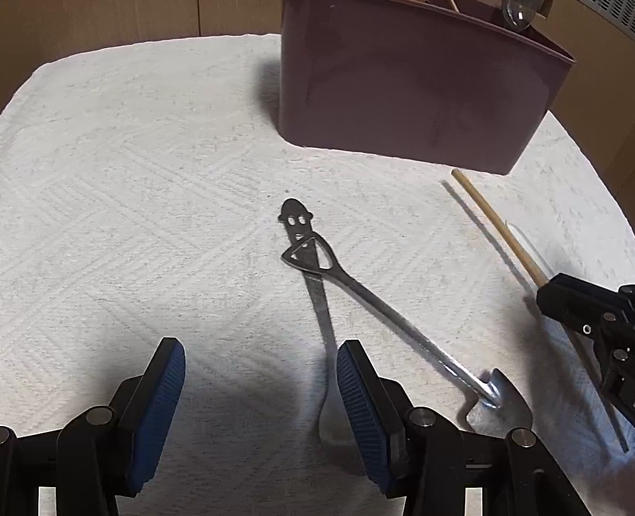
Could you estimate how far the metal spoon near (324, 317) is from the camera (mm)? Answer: 155 mm
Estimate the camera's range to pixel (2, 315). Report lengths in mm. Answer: 121 mm
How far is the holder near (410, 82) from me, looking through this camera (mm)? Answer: 179 mm
